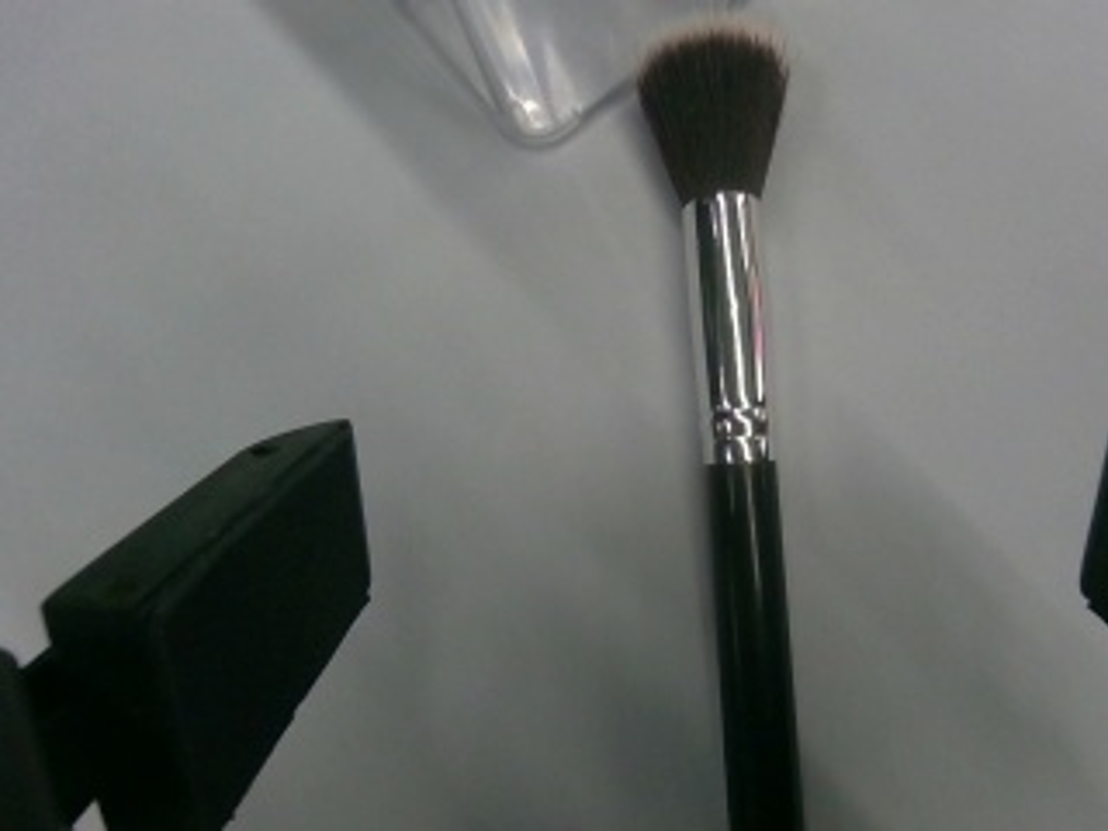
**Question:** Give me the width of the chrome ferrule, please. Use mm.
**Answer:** 12

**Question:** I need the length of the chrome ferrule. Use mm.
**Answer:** 47

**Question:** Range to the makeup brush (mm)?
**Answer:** 134

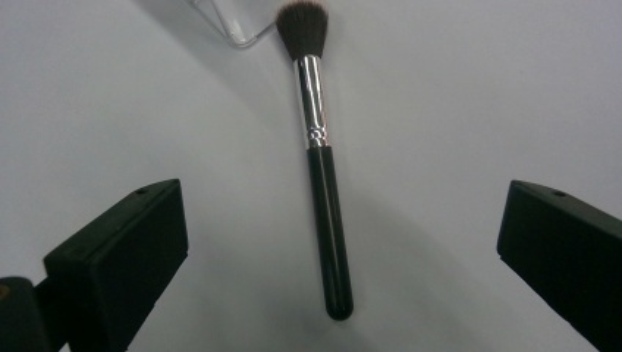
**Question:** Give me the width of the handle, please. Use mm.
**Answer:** 11

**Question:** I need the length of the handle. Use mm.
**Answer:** 75

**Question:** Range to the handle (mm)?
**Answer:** 137

